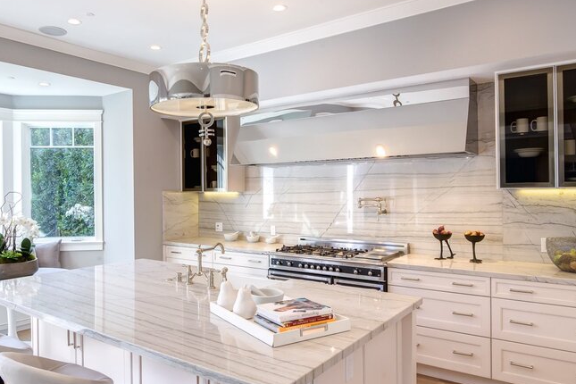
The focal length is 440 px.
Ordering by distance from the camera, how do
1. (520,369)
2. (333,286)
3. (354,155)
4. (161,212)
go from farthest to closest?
(161,212)
(354,155)
(520,369)
(333,286)

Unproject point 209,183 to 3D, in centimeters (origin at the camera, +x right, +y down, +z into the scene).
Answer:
(-94, -10, 512)

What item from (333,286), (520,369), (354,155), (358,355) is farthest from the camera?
(354,155)

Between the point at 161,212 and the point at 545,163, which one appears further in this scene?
the point at 161,212

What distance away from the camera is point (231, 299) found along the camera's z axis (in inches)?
77.9

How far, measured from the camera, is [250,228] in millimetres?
5179

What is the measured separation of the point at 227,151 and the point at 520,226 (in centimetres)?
292

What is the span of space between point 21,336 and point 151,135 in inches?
101

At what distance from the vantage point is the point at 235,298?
6.53 feet

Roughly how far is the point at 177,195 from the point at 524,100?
12.3 ft

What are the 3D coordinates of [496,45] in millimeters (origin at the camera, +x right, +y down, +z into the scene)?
(1449, -1021, 3201)

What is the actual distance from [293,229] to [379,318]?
9.44 feet

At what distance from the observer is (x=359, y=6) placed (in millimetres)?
3486

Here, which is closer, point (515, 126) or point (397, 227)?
point (515, 126)

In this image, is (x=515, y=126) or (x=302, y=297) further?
(x=515, y=126)

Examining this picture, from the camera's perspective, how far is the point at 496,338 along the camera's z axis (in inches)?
126

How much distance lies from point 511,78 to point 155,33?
116 inches

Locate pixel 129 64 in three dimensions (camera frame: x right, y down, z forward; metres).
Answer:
(-1.76, -1.40, 4.70)

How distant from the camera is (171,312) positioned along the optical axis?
2048 mm

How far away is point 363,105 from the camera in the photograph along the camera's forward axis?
3917mm

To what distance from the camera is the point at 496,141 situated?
3.39m

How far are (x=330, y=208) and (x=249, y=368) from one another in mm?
3200

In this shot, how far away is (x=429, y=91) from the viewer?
3.59m
